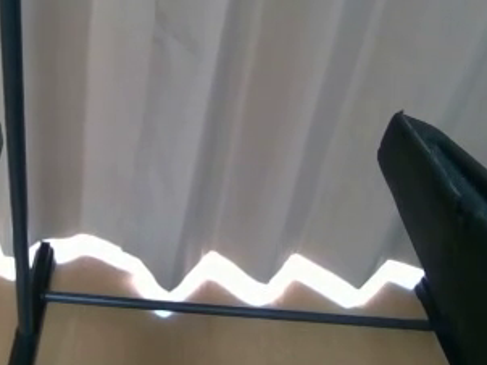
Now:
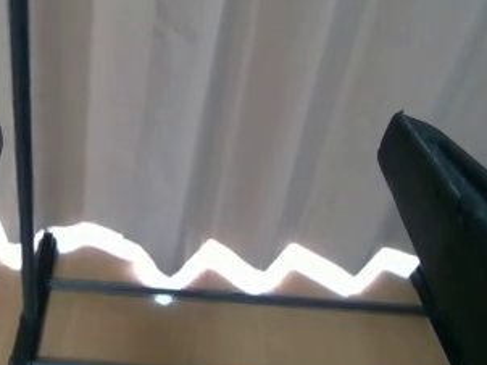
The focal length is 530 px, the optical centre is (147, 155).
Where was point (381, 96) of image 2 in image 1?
[386, 103]
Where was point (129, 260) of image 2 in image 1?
[128, 271]
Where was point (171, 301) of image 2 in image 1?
[171, 313]
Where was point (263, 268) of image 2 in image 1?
[265, 281]
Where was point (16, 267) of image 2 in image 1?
[11, 280]
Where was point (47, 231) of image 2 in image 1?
[43, 242]
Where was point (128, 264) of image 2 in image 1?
[126, 275]
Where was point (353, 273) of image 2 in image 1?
[357, 285]
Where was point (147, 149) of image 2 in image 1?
[146, 159]
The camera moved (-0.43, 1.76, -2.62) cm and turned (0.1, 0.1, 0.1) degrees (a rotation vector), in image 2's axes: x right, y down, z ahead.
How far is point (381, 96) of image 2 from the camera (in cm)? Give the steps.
In image 1: (386, 103)
Lens distortion: small
Without the rotation = (386, 103) rotated by (-0.1, -0.1, -0.1) degrees = (385, 104)
Disparity in y = 104 - 96 = 8 px, too small to triangulate
Depth by eye: about 78.9 cm
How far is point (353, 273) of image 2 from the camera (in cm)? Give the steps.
In image 1: (357, 285)
Lens distortion: small
Without the rotation = (357, 285) rotated by (-0.1, -0.1, -0.1) degrees = (356, 286)
Disparity in y = 286 - 273 = 13 px
Pixels from centre = 286 - 155 = 131 px
Depth = (focal length * move down - pixels from centre * move ahead) / disparity = (530 * 1.76 - 131 * (-2.62)) / 13 = (932.8 - (-343.22)) / 13 = 1276.02 / 13 = 98.2 cm
